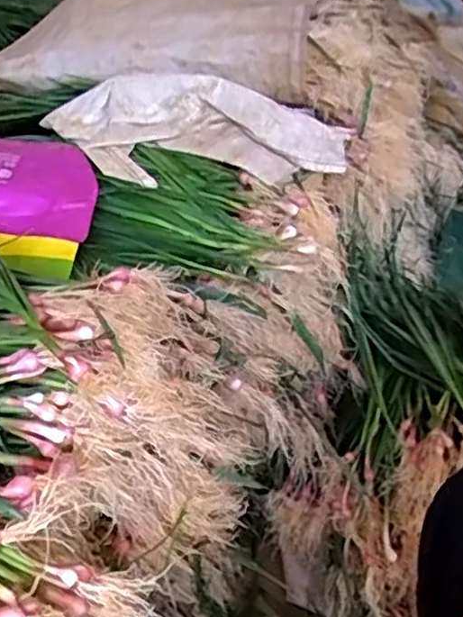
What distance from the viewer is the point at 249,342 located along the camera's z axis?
80.5cm

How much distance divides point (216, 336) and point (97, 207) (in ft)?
0.729

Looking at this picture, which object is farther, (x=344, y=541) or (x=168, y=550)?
(x=344, y=541)

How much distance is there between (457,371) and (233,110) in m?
0.450

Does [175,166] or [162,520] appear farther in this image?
[175,166]

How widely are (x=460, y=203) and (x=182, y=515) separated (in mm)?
1369

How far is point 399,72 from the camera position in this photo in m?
0.990

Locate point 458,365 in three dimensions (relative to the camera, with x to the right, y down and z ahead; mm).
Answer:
(290, 72, 833)

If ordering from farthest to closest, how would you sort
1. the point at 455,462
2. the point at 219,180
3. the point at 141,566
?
the point at 219,180 → the point at 455,462 → the point at 141,566

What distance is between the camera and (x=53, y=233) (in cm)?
75.8

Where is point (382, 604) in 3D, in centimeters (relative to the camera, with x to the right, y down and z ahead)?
(18.7, 36.7, 81.1)

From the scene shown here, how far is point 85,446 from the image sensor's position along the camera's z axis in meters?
0.549

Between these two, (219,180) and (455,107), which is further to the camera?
(455,107)

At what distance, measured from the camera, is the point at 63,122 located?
0.945 metres

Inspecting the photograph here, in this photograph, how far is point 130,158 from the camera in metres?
0.872

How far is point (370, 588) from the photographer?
79.7 cm

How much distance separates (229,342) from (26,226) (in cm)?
27.2

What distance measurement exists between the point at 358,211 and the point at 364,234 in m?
0.042

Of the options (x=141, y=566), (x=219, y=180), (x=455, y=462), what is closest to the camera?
(x=141, y=566)

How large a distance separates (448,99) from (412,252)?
0.301 meters

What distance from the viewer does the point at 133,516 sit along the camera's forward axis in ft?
1.947

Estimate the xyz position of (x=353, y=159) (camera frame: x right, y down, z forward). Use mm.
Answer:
(165, -200, 882)

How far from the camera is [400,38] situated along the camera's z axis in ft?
3.385
